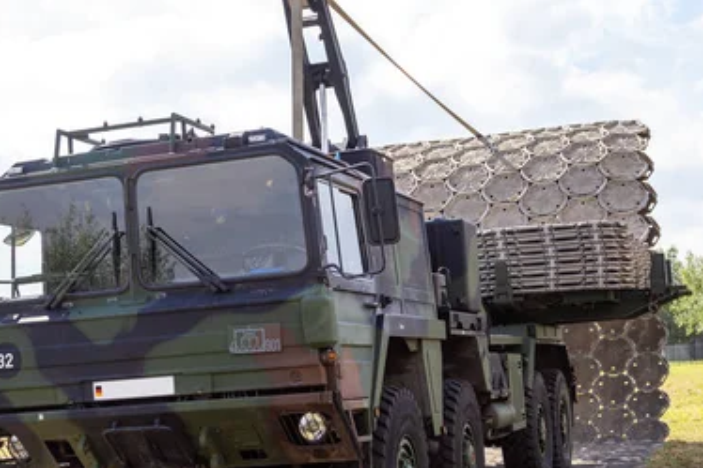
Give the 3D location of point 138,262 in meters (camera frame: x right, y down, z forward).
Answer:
(-1.22, 0.16, 7.64)

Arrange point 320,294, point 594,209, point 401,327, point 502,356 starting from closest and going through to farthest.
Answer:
1. point 320,294
2. point 401,327
3. point 502,356
4. point 594,209

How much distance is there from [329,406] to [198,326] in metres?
0.85

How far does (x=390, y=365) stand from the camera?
8722mm

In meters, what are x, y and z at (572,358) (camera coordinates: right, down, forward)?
(2.98, 1.67, 18.25)

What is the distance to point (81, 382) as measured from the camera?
757 cm

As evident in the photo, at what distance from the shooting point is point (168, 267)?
7.60 metres

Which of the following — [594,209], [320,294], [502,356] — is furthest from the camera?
[594,209]

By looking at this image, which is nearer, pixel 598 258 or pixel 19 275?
pixel 19 275

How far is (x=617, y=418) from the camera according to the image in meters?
17.8

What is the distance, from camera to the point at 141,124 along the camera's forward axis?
820cm

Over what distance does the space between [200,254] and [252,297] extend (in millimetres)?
480

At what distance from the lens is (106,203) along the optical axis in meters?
7.81

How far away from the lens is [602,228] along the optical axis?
45.6 feet

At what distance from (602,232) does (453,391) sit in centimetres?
434

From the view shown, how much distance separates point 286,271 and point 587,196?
981 centimetres

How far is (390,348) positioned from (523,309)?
5.99 meters

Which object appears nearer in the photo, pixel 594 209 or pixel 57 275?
pixel 57 275

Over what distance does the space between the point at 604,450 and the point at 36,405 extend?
10971mm

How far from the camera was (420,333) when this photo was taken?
9.14 meters

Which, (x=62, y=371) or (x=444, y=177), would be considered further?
(x=444, y=177)

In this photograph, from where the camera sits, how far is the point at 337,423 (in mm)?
7292

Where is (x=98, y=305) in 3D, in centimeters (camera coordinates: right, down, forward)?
(-145, 41, 769)
